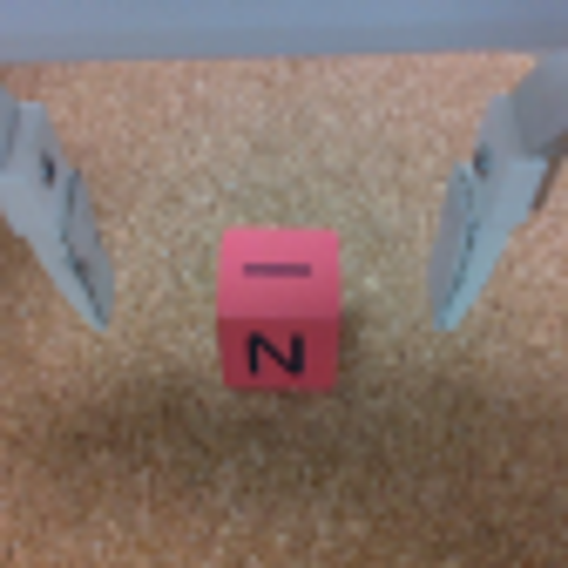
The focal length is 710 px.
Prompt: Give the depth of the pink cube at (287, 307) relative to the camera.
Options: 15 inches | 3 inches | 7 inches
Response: 7 inches

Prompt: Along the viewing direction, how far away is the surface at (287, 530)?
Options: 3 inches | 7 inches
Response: 7 inches

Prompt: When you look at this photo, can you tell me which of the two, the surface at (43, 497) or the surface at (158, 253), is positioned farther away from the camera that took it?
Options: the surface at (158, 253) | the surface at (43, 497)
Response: the surface at (158, 253)

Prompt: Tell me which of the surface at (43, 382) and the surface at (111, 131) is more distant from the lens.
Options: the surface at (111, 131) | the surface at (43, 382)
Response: the surface at (111, 131)

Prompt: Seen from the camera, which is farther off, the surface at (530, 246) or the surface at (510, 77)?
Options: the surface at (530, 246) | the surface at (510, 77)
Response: the surface at (510, 77)

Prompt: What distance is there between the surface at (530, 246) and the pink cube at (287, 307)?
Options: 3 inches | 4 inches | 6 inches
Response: 4 inches

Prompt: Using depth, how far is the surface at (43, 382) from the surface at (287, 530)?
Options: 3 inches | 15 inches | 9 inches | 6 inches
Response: 3 inches

